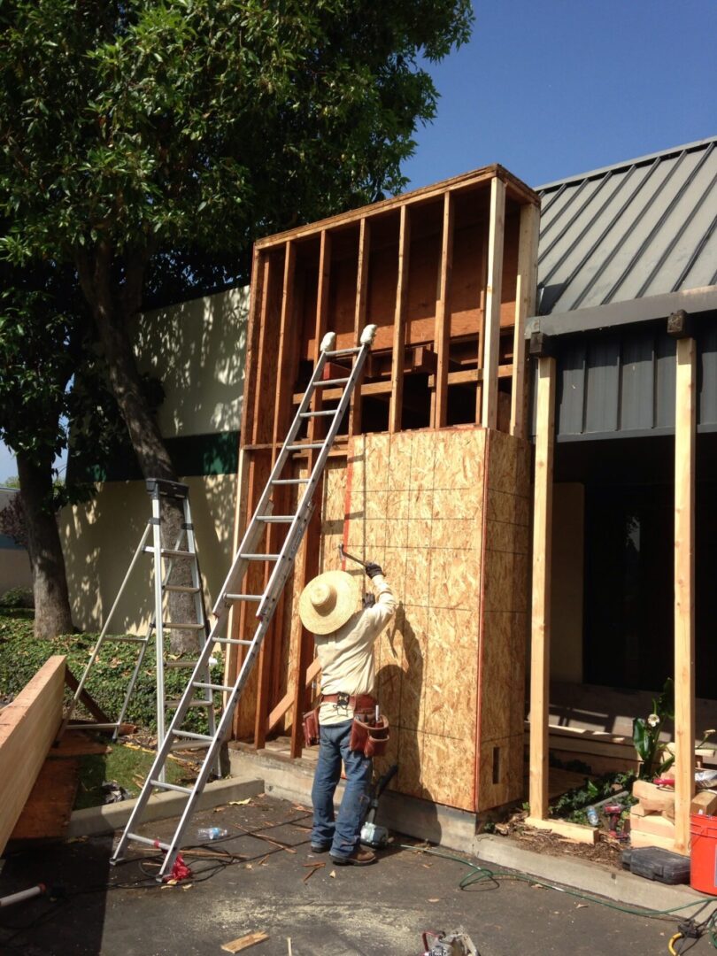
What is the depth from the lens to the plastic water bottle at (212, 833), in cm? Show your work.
Opposite edges: (197, 834), (228, 834)
Real span across the line of sight ≈ 25.8 cm
Span in the image = 228 - 197 = 31 px
Focal length ≈ 820 px
Depth = focal length × real span / span in the image = 820 × 25.8 / 31 = 682.5 cm
